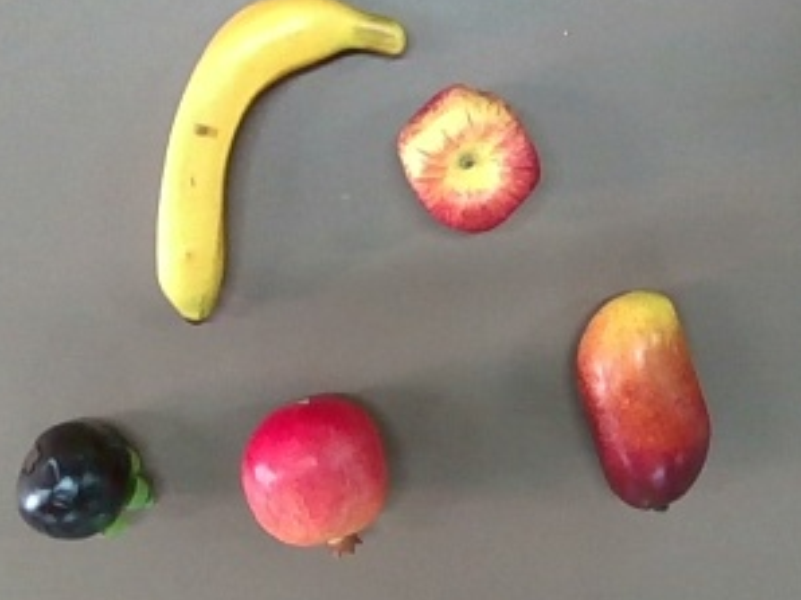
Question: After rotating this photo by 180 degrees, is the apple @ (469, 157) to the left or right of the banana?
Answer: left

Question: Reading this image like a line of English text, which would you reach first, the apple or the banana?
Answer: the banana

